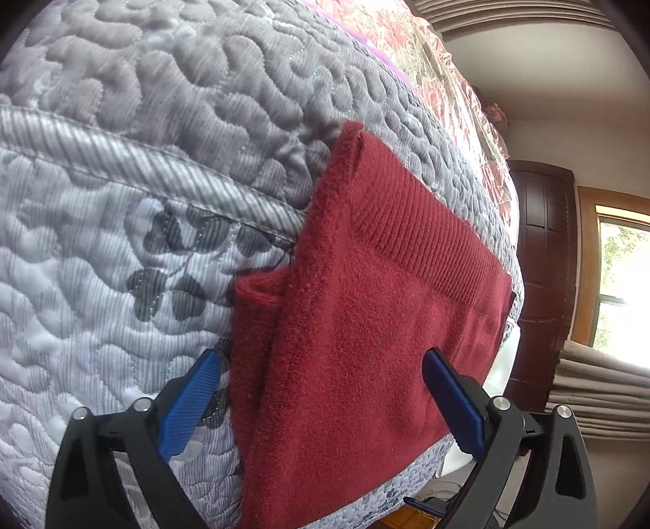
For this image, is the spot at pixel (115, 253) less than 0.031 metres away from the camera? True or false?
False.

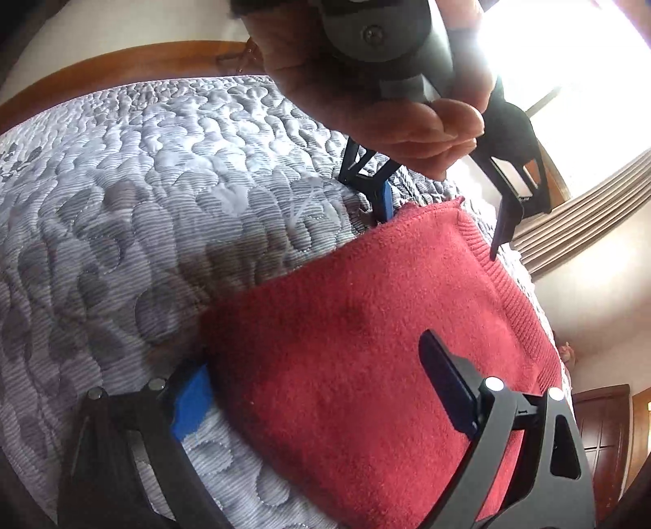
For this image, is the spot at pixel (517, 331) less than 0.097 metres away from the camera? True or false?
False.

